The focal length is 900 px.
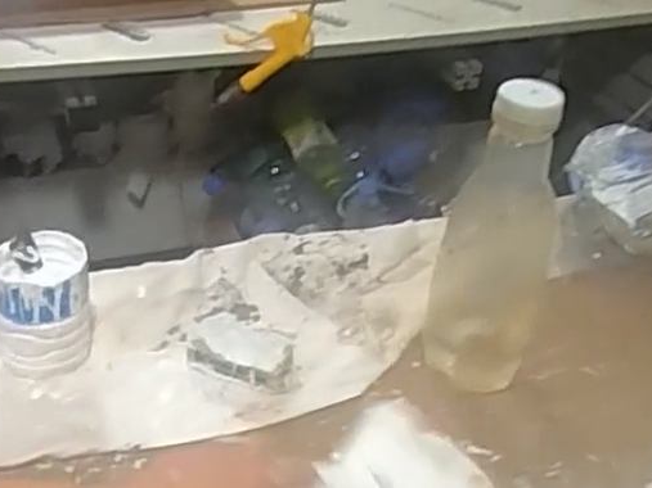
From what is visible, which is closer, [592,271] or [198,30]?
[592,271]

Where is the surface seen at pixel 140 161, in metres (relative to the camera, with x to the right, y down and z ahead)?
(-0.351, -0.157, 1.694)

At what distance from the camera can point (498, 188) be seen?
0.588 meters

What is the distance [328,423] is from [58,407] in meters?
0.186

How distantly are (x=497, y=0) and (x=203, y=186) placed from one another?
1.971 feet

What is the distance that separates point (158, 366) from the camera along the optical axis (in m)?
0.652

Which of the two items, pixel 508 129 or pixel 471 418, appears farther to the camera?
pixel 471 418

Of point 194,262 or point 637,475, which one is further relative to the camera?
point 194,262

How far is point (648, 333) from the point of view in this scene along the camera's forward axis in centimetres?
73.3

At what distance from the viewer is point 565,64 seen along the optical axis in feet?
5.275

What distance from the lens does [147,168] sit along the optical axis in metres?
1.697

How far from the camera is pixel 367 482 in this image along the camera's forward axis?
48.5cm

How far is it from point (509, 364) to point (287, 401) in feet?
0.539

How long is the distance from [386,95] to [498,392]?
102.3 centimetres

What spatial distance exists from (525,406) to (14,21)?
986 mm

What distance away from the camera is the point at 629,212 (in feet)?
2.417

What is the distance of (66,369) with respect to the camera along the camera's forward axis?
25.29 inches

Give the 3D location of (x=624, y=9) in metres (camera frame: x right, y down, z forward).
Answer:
(0.479, -0.377, 1.463)

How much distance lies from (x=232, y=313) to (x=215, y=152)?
3.126 feet

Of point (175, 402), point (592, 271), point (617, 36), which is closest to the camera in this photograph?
point (175, 402)

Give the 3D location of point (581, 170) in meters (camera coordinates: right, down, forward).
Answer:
(0.217, -0.063, 0.771)

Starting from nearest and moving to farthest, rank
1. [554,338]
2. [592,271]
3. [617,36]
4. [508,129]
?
1. [508,129]
2. [554,338]
3. [592,271]
4. [617,36]

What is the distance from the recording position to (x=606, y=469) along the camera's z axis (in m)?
0.617
